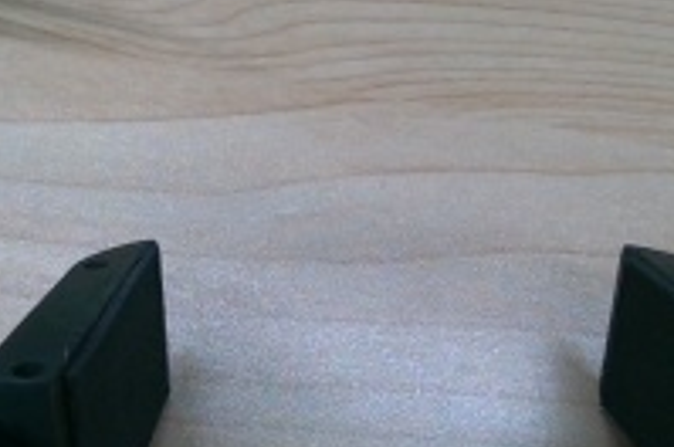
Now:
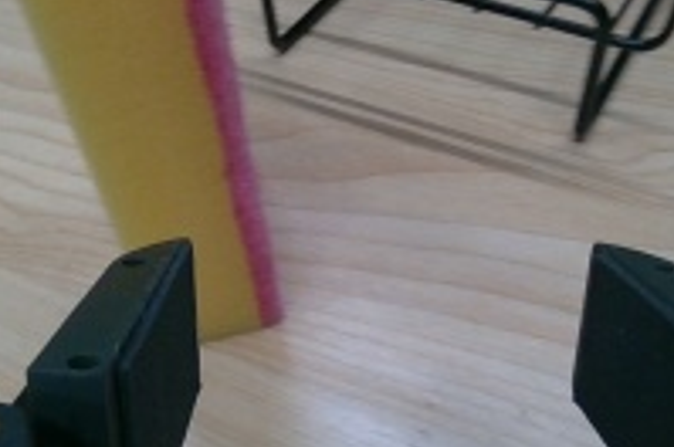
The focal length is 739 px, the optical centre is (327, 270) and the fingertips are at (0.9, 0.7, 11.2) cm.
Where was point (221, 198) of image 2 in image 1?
out of view
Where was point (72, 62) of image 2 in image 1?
out of view
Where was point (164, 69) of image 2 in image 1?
out of view
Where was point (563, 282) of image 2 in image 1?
[17, 193]
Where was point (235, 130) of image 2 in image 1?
out of view
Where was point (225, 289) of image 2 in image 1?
out of view
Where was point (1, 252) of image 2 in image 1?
out of view
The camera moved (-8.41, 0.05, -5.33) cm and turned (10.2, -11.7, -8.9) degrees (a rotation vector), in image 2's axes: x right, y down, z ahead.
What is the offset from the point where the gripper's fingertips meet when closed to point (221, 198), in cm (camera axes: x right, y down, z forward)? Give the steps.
Same point in image 1: out of view, so can't triangulate
Estimated depth: about 14.6 cm
Right of the camera = (x - centre x) * depth / focal length = (221 - 327) * 14.6 / 739 = -2.1 cm
Down from the camera = (y - centre y) * depth / focal length = (198 - 270) * 14.6 / 739 = -1.4 cm
From the fingertips = (right, down, depth) - fingertips = (-2.1, -1.4, 14.6) - (0.9, 0.7, 11.2) = (-3.0, -2.1, 3.4) cm
Would closing now pinch that exact spot? no
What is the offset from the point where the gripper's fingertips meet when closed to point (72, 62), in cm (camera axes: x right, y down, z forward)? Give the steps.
Same point in image 1: out of view, so can't triangulate
Estimated depth: about 11.8 cm
Right of the camera = (x - centre x) * depth / focal length = (72 - 327) * 11.8 / 739 = -4.1 cm
Down from the camera = (y - centre y) * depth / focal length = (62 - 270) * 11.8 / 739 = -3.3 cm
From the fingertips = (right, down, depth) - fingertips = (-4.1, -3.3, 11.8) - (0.9, 0.7, 11.2) = (-5.0, -4.0, 0.6) cm
Would closing now pinch that exact spot? no
